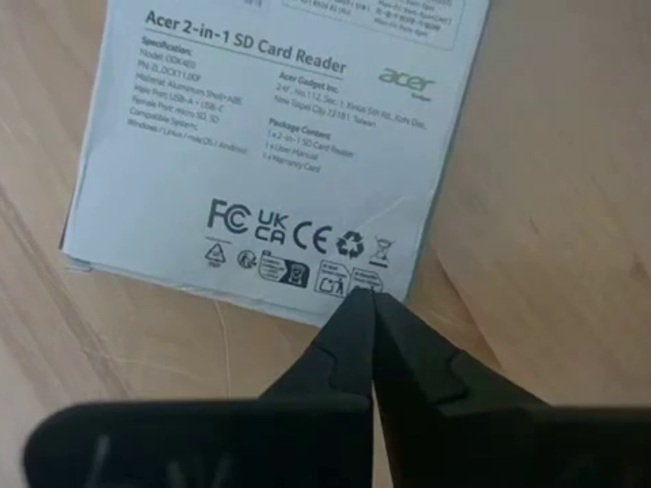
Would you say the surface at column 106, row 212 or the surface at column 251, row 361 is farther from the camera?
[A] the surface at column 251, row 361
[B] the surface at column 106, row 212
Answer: [A]
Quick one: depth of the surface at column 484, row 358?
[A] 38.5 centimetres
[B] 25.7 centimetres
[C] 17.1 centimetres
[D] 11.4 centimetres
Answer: [D]
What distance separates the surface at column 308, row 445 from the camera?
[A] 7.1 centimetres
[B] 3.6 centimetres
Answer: [B]
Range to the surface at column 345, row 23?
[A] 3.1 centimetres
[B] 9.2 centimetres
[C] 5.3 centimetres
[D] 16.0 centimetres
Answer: [B]
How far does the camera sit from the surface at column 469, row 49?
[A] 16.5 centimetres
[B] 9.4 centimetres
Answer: [B]
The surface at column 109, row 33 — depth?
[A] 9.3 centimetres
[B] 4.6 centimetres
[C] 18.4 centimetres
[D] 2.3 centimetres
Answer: [A]
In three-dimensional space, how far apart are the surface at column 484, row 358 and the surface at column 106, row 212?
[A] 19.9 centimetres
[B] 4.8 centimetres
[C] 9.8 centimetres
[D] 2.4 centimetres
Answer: [C]
